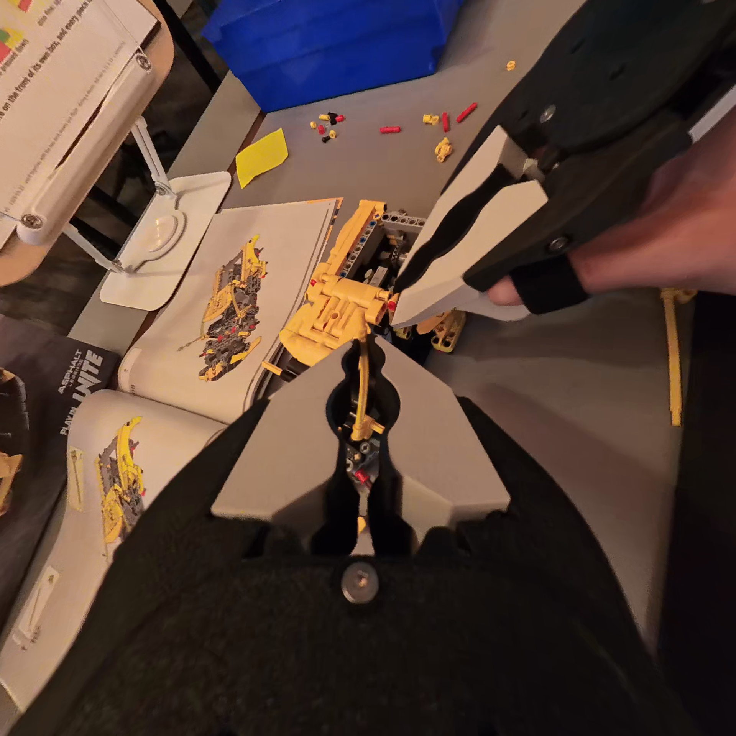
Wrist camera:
Distance of the blue bin located at x=330, y=48 from the lens? Reply in plain English.
Answer: Looks like 35.0 cm.
Which is at a greater distance from the camera, the spot at x=182, y=10 or the spot at x=610, y=540? Reply in plain English.
Answer: The spot at x=182, y=10 is further away.
Measure the straight-line distance from the spot at x=536, y=57 to the blue bin located at x=330, y=48. Reply in plain English.
Answer: Roughly 22.1 cm.
If you stretched a string from the spot at x=587, y=4 straight to the spot at x=610, y=540, how long would it be? Reply in plain English.
Answer: 23.2 cm
please estimate depth for the spot at x=587, y=4
Reply in plain English.
Answer: About 11.1 cm from the camera.
i need the depth for the spot at x=409, y=176
Reply in plain English.
Answer: The depth is 30.8 cm.
